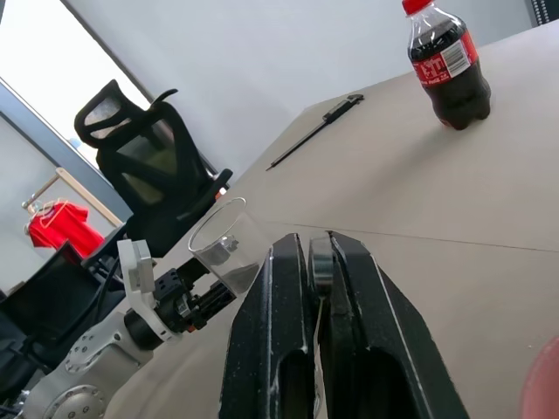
Prompt: how far is it point <548, 276> to point <348, 169>
Use cm. Reply in plain English.
Response: approx 29.5 centimetres

Prompt: In terms of depth, which comes first from the camera: point <265, 163> or point <199, 161>? Reply in plain English.
Response: Point <265, 163> is nearer the lens.

Prompt: Quick one: point <548, 276> nearer the lens than point <348, 169>?
Response: Yes

Prompt: Which is farther from the spot the photo was taken from, point <369, 288> or point <362, 172>? Reply in plain English.
Response: Farther: point <362, 172>

Prompt: Is point <556, 259> in excess of 50 centimetres from the lens?
Response: No

Prompt: distance from point <199, 161> to point <265, 163>, in cm? Reply in plain English.
Response: My estimate is 42.4 centimetres.

Prompt: If you stretched a string from point <369, 288> straight to point <556, 259>, how long would it be, in cm? Reply in plain English.
Response: approx 21.5 centimetres

